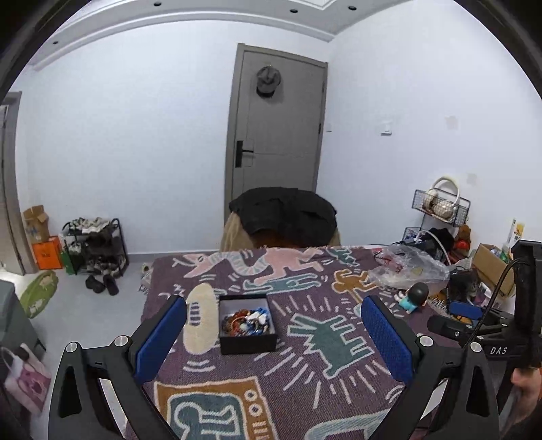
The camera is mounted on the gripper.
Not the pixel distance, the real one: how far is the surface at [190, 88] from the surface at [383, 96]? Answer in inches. Estimated: 58.2 in.
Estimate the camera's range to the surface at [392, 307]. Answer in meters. Approximately 0.486 m.
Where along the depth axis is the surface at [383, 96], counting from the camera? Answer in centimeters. Looks like 101.1 cm.
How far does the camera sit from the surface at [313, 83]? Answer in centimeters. Estimated at 156.5 cm.
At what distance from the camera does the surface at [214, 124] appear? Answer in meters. The surface at [214, 124] sits about 1.520 m away.
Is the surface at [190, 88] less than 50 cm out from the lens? no
